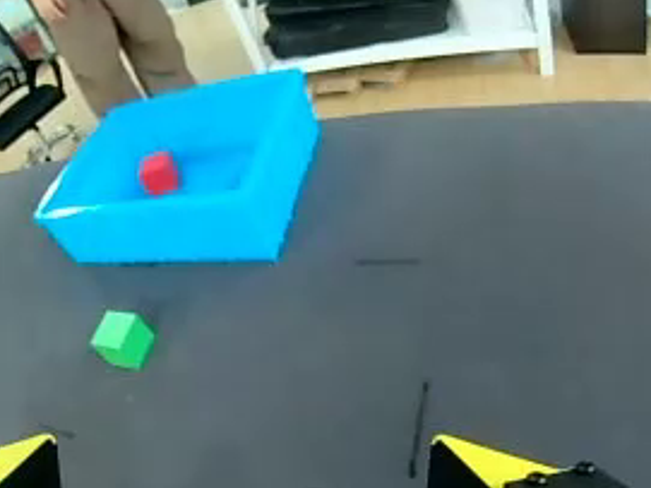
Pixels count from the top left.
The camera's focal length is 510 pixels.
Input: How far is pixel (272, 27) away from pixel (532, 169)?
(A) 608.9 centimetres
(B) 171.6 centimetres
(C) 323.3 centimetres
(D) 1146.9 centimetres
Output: (B)
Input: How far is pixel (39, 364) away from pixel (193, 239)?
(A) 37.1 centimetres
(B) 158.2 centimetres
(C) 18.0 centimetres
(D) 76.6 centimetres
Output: (C)
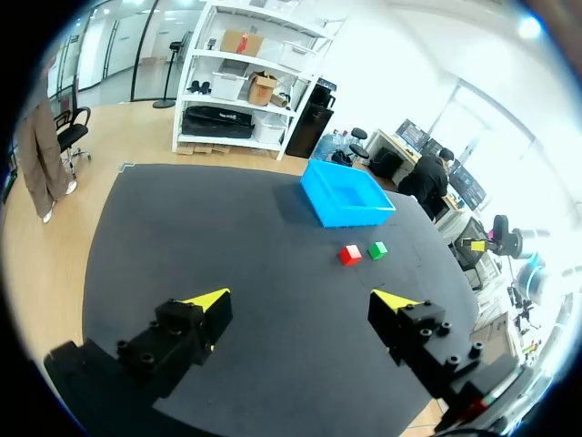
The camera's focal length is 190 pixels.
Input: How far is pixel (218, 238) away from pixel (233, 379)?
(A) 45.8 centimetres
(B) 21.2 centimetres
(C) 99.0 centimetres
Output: (B)
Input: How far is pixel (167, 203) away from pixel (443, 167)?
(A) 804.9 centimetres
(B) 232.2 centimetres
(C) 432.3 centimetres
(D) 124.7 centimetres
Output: (B)
